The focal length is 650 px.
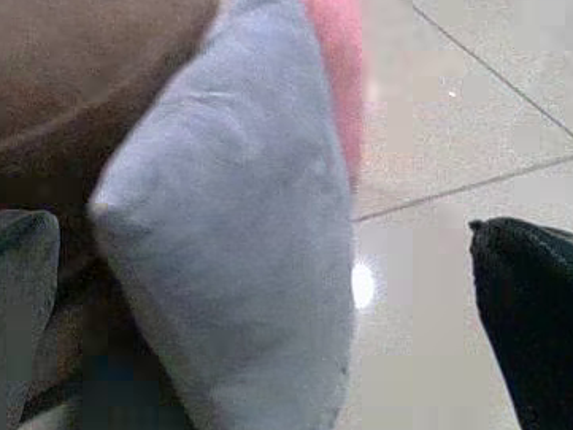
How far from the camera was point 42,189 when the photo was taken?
0.417 metres

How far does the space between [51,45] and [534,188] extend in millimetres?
727

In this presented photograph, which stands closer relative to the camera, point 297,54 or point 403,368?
point 297,54

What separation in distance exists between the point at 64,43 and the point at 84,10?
0.035 meters

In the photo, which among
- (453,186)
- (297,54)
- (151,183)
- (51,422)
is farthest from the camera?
(453,186)

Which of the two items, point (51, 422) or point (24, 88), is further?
point (51, 422)

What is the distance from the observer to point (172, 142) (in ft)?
1.170

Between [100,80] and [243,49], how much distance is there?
98 millimetres

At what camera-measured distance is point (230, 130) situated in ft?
1.233

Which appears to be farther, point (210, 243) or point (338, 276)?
point (338, 276)

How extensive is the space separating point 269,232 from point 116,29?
0.589ft

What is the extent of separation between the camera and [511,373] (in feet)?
0.324

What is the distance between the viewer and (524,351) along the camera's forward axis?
0.094 metres

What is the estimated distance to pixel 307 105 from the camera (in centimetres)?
43.3

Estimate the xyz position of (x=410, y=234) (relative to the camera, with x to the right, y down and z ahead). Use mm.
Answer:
(156, 24, 867)

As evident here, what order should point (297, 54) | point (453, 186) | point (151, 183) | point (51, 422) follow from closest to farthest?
point (151, 183)
point (297, 54)
point (51, 422)
point (453, 186)

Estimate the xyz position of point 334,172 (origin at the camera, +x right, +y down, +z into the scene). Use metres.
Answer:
(0.033, -0.031, 0.470)

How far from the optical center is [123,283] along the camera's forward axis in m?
0.374

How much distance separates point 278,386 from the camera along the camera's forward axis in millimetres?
501

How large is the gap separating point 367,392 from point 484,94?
58.8 cm

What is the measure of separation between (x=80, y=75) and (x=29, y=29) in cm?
4.6

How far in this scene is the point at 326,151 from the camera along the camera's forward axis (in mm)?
452

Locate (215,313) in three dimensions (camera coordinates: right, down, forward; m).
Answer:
(-0.045, 0.060, 0.405)
